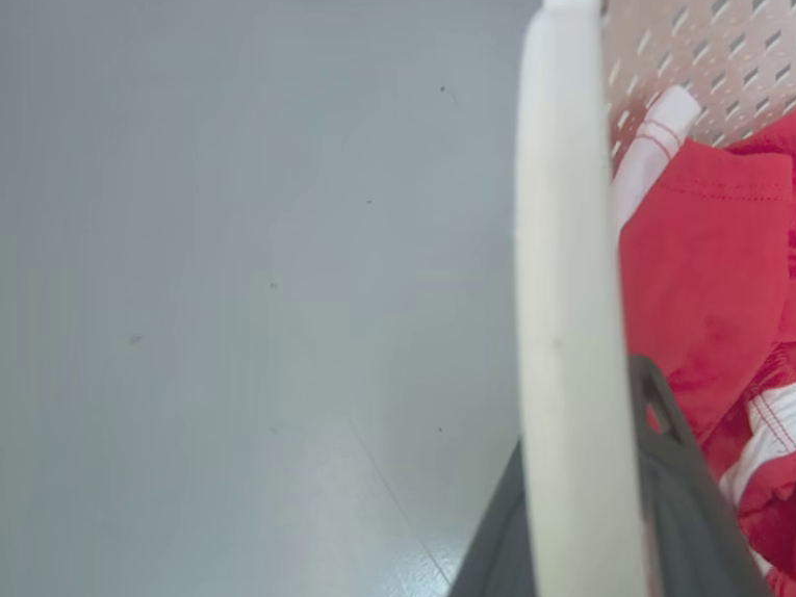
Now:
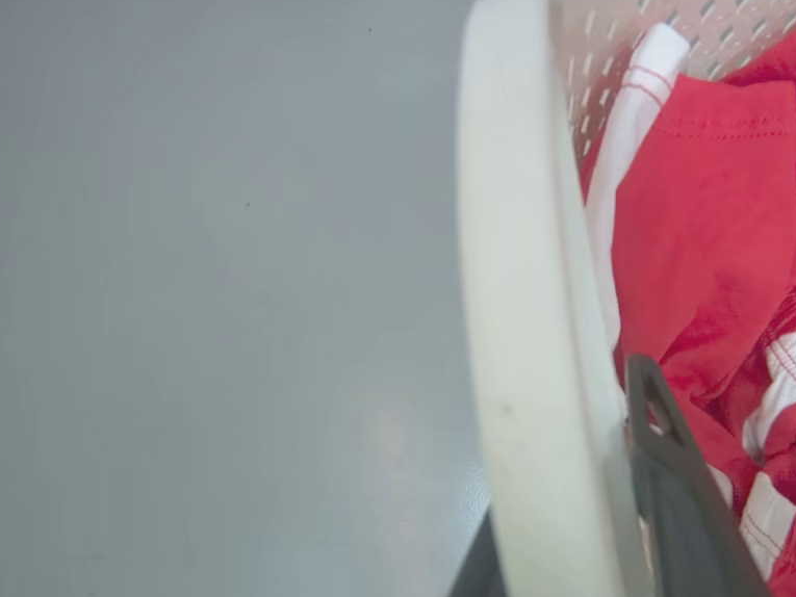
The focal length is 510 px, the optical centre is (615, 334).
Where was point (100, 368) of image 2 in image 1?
out of view
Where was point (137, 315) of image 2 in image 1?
out of view
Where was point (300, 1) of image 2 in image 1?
[342, 152]
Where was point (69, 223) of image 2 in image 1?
out of view
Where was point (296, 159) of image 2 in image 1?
[293, 464]
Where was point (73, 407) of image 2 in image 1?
out of view
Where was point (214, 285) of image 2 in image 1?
out of view
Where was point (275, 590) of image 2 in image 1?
out of view
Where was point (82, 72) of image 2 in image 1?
out of view
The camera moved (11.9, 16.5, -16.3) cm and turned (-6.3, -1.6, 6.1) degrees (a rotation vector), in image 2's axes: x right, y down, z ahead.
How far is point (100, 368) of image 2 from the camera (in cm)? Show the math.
In image 1: out of view, so can't triangulate
Estimated depth: about 31.6 cm
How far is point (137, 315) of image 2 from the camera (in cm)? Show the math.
In image 1: out of view, so can't triangulate
Estimated depth: about 32.7 cm
